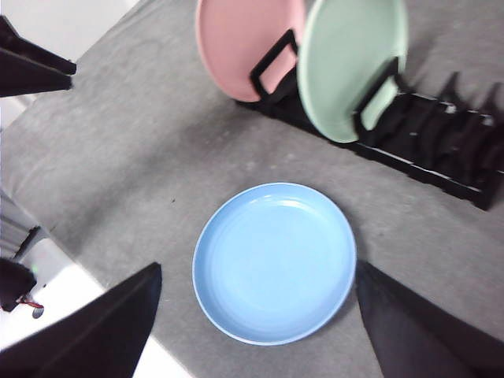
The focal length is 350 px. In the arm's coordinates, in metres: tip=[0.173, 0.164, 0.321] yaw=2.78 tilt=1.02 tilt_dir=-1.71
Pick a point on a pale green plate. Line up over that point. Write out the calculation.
Pale green plate: pixel (352, 37)
Spot straight below the gripper: below the image
Offset right in the image ≈ 0.062 m
Offset up in the image ≈ 0.347 m
Image right, in the arm's axes = (cos(yaw), sin(yaw)) = (cos(2.78), sin(2.78)) = (-0.935, 0.354)
Image up, in the arm's axes = (-sin(yaw), cos(yaw)) = (-0.354, -0.935)
Move = offset right × image right + offset up × image up = 0.062 × (-0.935, 0.354) + 0.347 × (-0.354, -0.935) = (-0.181, -0.302) m
Target = tip + move = (0.173, 0.164) + (-0.181, -0.302) = (-0.008, -0.138) m
Length of the move = √((-0.181)² + (-0.302)²) = 0.352 m
Lined up before the move (within 0.02 m)? 0.352 ≥ 0.02, so no
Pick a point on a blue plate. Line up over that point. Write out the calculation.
Blue plate: pixel (276, 256)
Spot straight below the gripper: below the image
Offset right in the image ≈ -0.074 m
Offset up in the image ≈ 0.136 m
Image right, in the arm's axes = (cos(yaw), sin(yaw)) = (cos(2.78), sin(2.78)) = (-0.935, 0.354)
Image up, in the arm's axes = (-sin(yaw), cos(yaw)) = (-0.354, -0.935)
Move = offset right × image right + offset up × image up = -0.074 × (-0.935, 0.354) + 0.136 × (-0.354, -0.935) = (0.021, -0.153) m
Target = tip + move = (0.173, 0.164) + (0.021, -0.153) = (0.194, 0.011) m
Length of the move = √(0.021² + (-0.153)²) = 0.154 m
Lined up before the move (within 0.02 m)? 0.154 ≥ 0.02, so no
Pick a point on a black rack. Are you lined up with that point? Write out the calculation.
Black rack: pixel (445, 143)
Spot straight below the gripper: below the image
Offset right in the image ≈ 0.146 m
Offset up in the image ≈ 0.247 m
Image right, in the arm's axes = (cos(yaw), sin(yaw)) = (cos(2.78), sin(2.78)) = (-0.935, 0.354)
Image up, in the arm's axes = (-sin(yaw), cos(yaw)) = (-0.354, -0.935)
Move = offset right × image right + offset up × image up = 0.146 × (-0.935, 0.354) + 0.247 × (-0.354, -0.935) = (-0.224, -0.179) m
Target = tip + move = (0.173, 0.164) + (-0.224, -0.179) = (-0.051, -0.015) m
Length of the move = √((-0.224)² + (-0.179)²) = 0.287 m
Lined up (within 0.02 m)? 0.287 ≥ 0.02, so no
